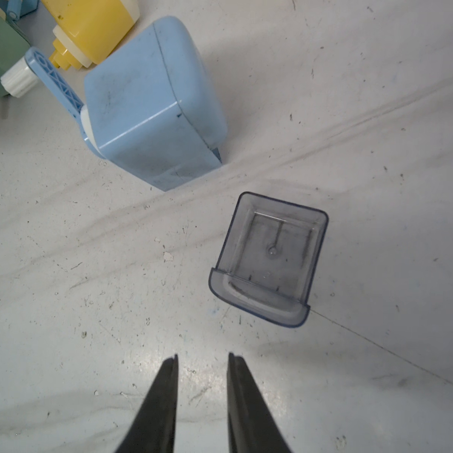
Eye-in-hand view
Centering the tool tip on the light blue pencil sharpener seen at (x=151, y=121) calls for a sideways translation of 1.0in to the left.
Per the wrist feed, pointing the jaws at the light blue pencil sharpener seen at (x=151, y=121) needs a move up.
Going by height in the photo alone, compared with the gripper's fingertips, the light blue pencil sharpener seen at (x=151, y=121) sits higher.
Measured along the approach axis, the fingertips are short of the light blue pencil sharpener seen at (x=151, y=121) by 2.7in.
